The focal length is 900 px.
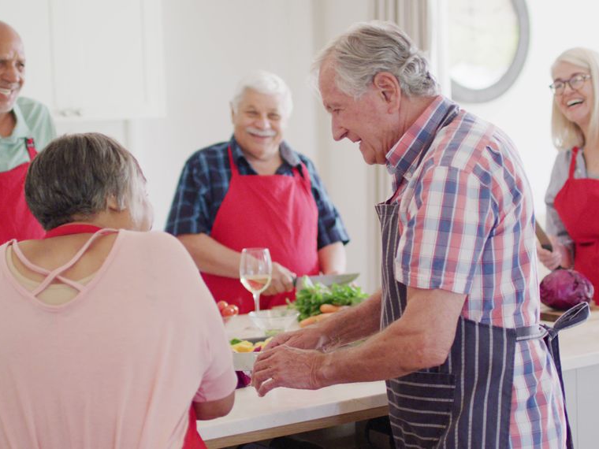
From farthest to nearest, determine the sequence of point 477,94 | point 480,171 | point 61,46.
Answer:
1. point 477,94
2. point 61,46
3. point 480,171

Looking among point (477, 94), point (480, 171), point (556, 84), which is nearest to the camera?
point (480, 171)

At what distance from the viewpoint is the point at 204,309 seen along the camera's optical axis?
143 cm

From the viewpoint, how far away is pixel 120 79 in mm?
4793

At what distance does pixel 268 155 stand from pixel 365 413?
1722 mm

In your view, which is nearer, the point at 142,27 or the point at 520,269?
the point at 520,269

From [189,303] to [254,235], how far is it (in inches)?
79.3

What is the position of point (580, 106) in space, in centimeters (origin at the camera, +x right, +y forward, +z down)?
(94, 302, -40)

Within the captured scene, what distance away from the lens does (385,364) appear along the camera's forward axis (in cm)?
159

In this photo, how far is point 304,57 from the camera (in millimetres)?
5625

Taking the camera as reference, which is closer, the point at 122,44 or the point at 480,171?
the point at 480,171

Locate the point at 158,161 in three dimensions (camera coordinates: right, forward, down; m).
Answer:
(-0.82, 5.25, -0.37)

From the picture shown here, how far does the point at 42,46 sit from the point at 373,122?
3.26 metres

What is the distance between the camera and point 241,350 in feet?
6.75

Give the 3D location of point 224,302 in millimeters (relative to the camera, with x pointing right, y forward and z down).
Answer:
(-227, 2713, 236)

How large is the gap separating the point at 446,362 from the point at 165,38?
156 inches

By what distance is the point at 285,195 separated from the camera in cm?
348

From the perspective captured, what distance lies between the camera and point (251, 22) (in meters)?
5.48

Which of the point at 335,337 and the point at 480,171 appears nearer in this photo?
the point at 480,171

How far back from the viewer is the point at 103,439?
1.40m

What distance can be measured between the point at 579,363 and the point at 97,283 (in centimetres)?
126

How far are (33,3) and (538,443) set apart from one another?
3677 millimetres

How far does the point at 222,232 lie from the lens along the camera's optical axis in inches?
135
